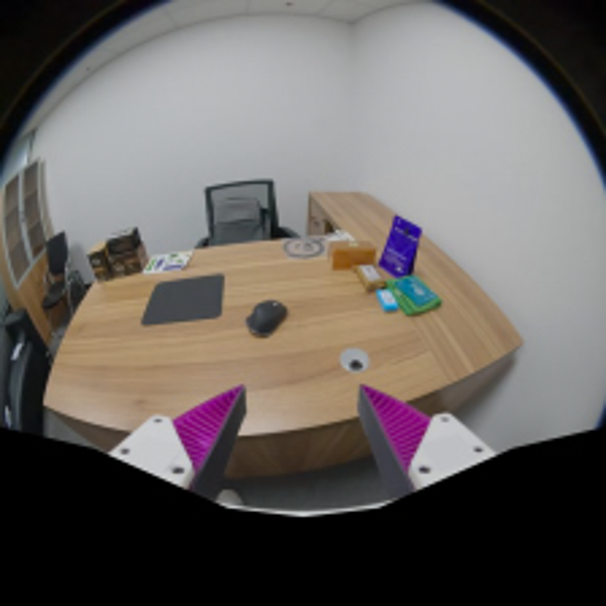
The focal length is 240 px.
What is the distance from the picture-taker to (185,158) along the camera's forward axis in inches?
58.48

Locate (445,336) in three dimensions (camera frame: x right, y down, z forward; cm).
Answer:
(39.5, 9.7, 57.1)

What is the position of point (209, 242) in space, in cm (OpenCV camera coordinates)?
(-52.7, -33.7, 123.2)

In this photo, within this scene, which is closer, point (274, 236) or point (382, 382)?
point (382, 382)

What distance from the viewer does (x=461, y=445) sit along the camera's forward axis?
69mm

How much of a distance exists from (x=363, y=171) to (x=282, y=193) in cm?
71.5

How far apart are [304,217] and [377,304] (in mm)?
1629

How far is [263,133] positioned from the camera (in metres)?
1.52

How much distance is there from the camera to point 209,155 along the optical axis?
5.030 feet

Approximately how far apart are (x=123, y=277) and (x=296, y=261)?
2.324 feet

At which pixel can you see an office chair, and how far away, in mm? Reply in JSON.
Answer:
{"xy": [242, 209], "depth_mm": 1210}

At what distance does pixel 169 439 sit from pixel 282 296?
0.61 meters

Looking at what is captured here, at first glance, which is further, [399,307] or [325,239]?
[325,239]

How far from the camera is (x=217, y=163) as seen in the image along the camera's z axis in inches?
62.97

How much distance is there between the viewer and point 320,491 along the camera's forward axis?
2.869 ft

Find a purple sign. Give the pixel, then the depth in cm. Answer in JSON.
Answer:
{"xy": [404, 242], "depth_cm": 71.3}

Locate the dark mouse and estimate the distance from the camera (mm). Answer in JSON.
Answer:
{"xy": [266, 317], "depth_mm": 560}

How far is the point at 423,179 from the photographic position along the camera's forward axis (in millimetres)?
1024

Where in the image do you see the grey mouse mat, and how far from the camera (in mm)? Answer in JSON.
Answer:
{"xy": [185, 301], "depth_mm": 649}

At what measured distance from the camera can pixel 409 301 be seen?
2.100ft

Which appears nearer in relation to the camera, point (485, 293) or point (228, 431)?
point (228, 431)
